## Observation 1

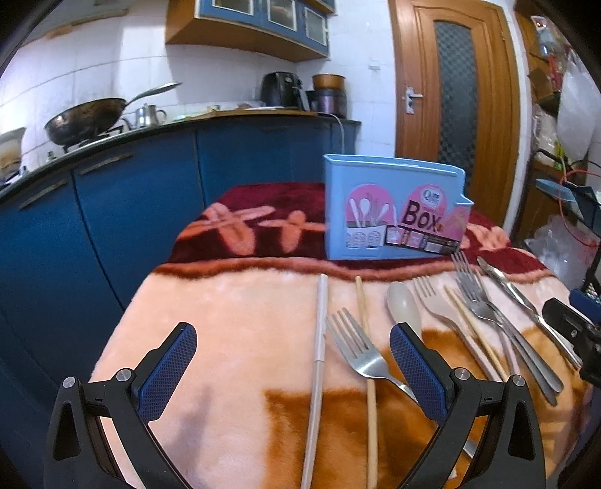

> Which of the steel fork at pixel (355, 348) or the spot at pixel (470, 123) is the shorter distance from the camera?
The steel fork at pixel (355, 348) is nearer.
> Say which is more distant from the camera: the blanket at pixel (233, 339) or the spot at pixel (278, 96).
The spot at pixel (278, 96) is deeper.
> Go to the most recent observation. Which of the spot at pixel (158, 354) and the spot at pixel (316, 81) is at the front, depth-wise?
The closer one is the spot at pixel (158, 354).
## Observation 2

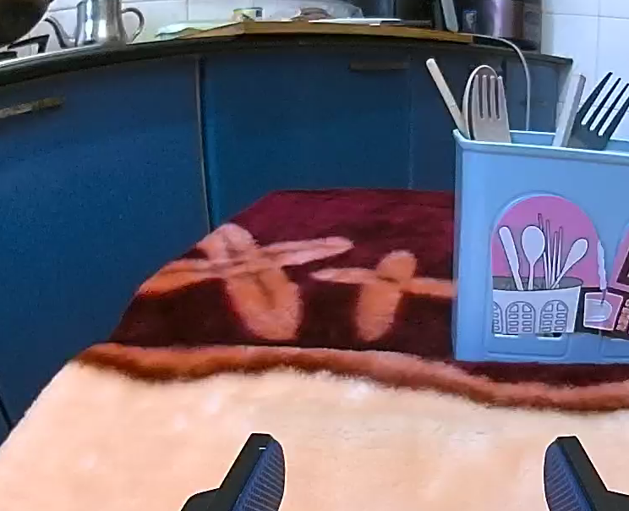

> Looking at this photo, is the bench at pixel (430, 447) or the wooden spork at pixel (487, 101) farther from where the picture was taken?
I think the wooden spork.
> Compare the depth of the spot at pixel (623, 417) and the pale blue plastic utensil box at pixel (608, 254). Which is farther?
Probably the pale blue plastic utensil box at pixel (608, 254).
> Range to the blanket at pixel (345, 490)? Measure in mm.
Somewhere near 171 mm.
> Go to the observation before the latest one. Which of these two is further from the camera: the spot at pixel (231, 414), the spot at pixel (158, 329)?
That would be the spot at pixel (158, 329).
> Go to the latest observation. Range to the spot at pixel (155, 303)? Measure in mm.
It's about 327 mm away.
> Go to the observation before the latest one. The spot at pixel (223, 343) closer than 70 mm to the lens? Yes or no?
No.
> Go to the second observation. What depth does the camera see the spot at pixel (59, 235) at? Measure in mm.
It's 618 mm away.
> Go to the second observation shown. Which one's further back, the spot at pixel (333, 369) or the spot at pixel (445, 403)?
The spot at pixel (333, 369) is further.
